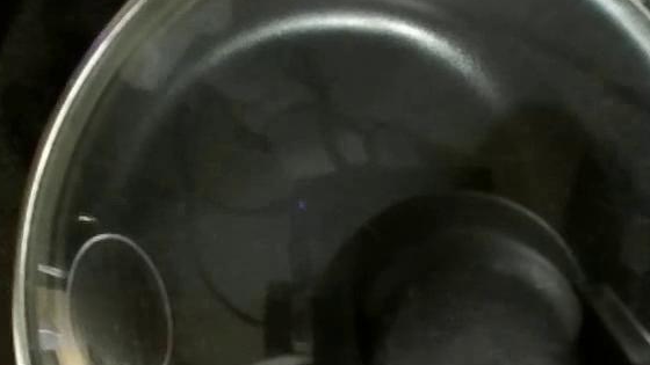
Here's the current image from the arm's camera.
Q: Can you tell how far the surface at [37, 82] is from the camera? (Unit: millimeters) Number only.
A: 282
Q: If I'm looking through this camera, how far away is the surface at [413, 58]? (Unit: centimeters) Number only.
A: 20.4
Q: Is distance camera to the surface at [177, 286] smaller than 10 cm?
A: No.
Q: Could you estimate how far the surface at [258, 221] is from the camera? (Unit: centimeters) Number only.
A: 20.4
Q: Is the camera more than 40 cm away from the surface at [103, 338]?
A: No.
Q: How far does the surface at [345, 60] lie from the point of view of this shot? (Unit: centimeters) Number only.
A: 20.2
